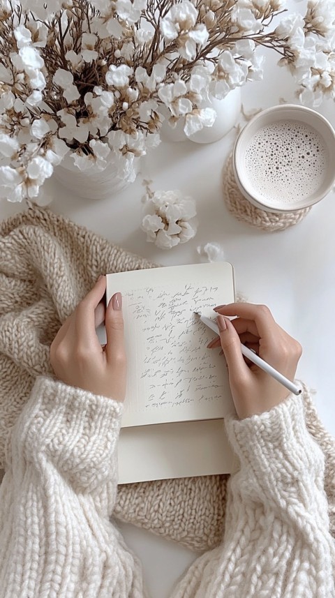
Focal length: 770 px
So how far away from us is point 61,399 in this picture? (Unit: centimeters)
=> Around 76.2 centimeters.
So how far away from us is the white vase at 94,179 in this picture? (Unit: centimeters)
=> Around 78.1 centimeters.
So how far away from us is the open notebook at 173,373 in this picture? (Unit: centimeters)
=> Around 79.8 centimeters.
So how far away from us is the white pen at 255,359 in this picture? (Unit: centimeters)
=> Around 74.8 centimeters.
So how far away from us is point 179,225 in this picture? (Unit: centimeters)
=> Around 79.4 centimeters.
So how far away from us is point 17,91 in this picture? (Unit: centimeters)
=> Around 59.1 centimeters.
